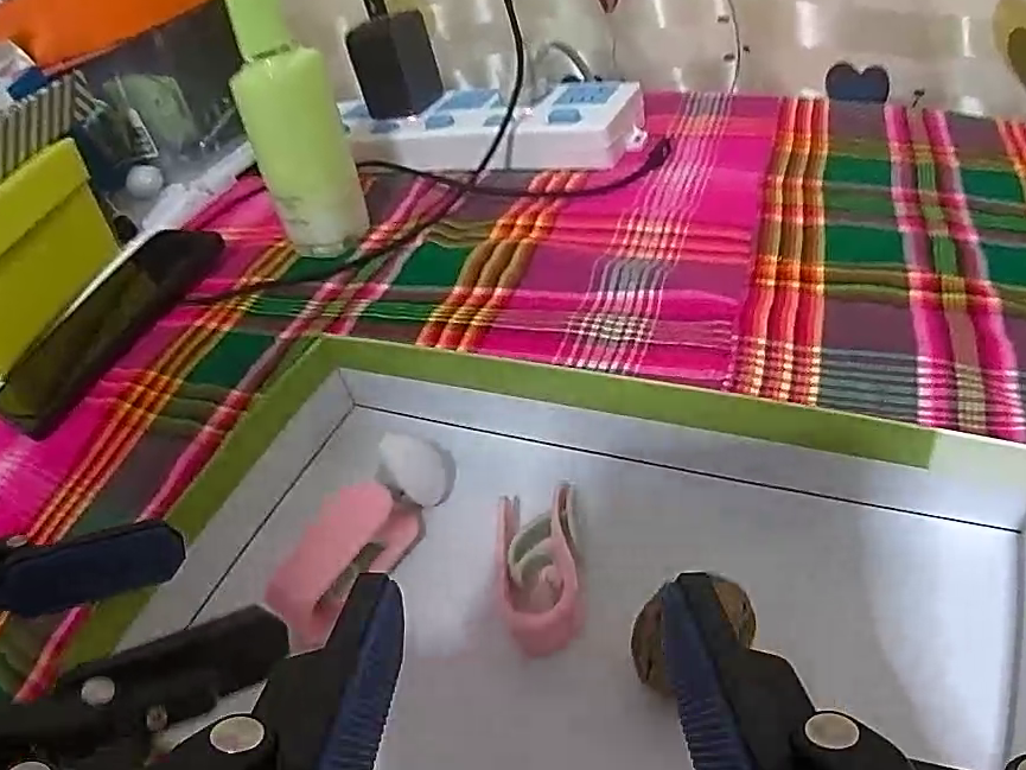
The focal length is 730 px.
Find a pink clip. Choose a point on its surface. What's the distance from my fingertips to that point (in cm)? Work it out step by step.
Where the fingertips would meet: pixel (531, 612), depth ≈ 12.9 cm
Pink clip: pixel (540, 576), depth ≈ 18.7 cm
Forward = object depth - fingertip depth = 18.7 - 12.9 = 5.8 cm
Right of the fingertips ≈ 0.3 cm
Down from the fingertips ≈ 0.6 cm
Total distance = sqrt(forward^2 + right^2 + down^2) = sqrt(5.8^2 + 0.3^2 + 0.6^2) = 5.8 cm
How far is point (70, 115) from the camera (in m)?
0.427
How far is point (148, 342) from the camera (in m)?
0.351
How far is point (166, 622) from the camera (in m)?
0.202
